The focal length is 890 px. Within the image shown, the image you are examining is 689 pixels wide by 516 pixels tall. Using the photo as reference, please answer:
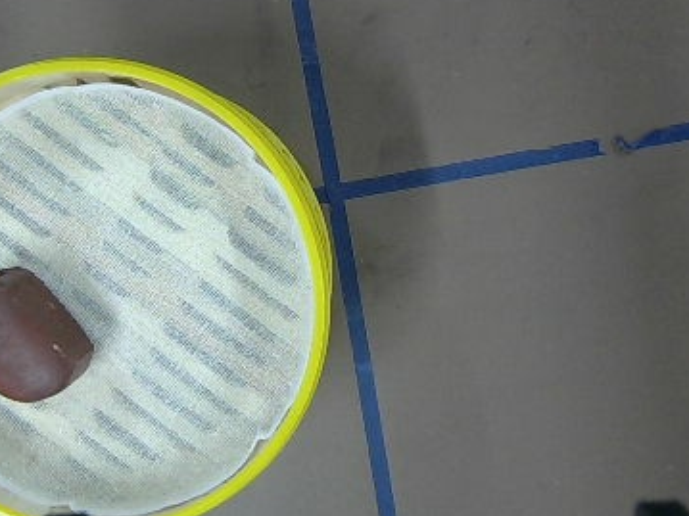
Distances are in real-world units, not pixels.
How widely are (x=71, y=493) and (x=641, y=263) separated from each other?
336 millimetres

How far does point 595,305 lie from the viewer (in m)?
0.524

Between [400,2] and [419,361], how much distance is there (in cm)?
20.9

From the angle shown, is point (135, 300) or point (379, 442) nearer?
point (135, 300)

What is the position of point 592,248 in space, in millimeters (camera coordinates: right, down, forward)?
(142, -6, 520)

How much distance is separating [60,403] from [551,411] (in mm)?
277

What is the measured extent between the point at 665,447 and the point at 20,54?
44.1cm

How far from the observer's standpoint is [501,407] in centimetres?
53.0

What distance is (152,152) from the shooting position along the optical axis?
16.75 inches

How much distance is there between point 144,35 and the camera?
0.505 metres

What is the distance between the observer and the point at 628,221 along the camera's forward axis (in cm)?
51.8

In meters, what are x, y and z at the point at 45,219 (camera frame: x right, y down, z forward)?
(-0.147, -0.019, 0.430)

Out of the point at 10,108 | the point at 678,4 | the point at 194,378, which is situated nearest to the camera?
the point at 10,108

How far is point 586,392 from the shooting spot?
1.736 feet

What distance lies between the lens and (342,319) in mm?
524

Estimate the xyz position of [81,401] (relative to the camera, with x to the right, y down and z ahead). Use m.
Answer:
(-0.131, 0.071, 0.440)

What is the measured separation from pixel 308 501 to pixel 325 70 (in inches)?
10.01

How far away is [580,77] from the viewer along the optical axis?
20.05 inches

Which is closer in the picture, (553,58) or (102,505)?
(102,505)

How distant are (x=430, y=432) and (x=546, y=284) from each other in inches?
4.30

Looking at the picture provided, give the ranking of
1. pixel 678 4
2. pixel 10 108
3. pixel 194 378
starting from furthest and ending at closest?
pixel 678 4, pixel 194 378, pixel 10 108

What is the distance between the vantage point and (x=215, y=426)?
0.439m

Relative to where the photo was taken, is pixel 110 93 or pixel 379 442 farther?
pixel 379 442
